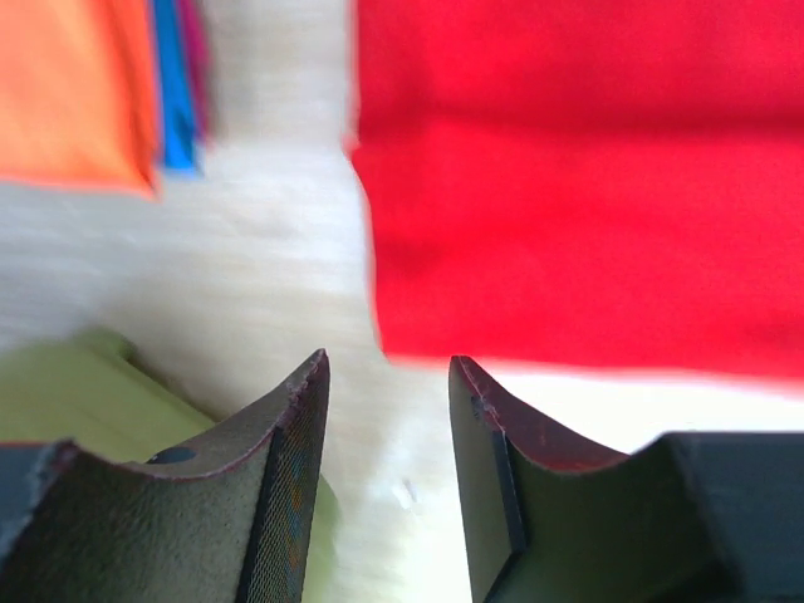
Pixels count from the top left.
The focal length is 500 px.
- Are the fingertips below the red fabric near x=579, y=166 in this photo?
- Yes.
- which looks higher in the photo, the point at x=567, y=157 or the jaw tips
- The point at x=567, y=157 is higher in the photo.
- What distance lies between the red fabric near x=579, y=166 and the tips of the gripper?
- I estimate 10.7 centimeters.
